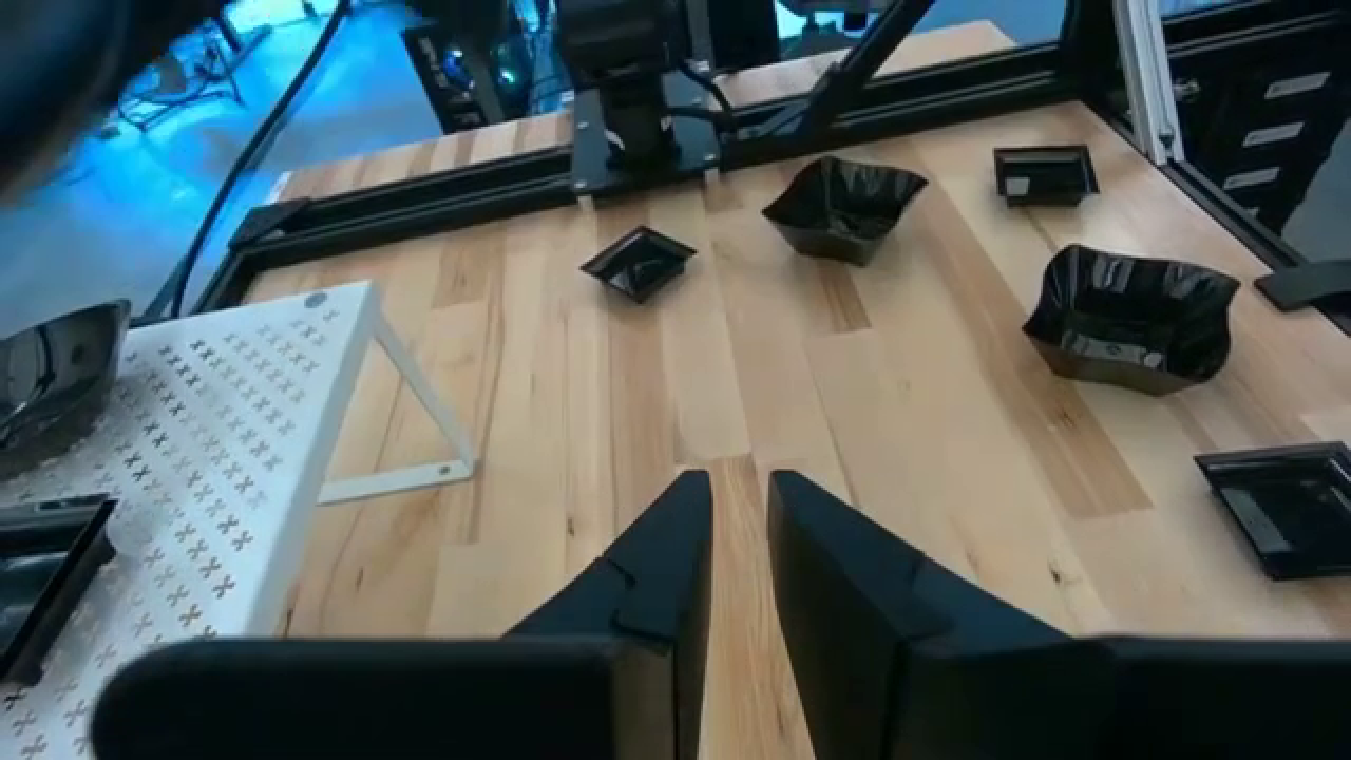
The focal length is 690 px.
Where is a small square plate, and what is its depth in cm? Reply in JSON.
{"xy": [1282, 486], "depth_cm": 30.1}
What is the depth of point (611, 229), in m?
0.553
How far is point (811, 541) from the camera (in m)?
0.081
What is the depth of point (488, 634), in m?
0.331
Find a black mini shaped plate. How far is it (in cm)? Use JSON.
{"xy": [1128, 324], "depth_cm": 38.7}
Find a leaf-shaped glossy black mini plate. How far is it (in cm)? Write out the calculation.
Position in the image: (841, 203)
Opposite edges: (802, 255), (869, 165)
Apparent span = sqrt((869 - 802)**2 + (255 - 165)**2) = 112 px
Actual span ~ 8.3 cm
Depth = focal length * actual span / apparent span = 690 * 8.3 / 112 = 51.1 cm
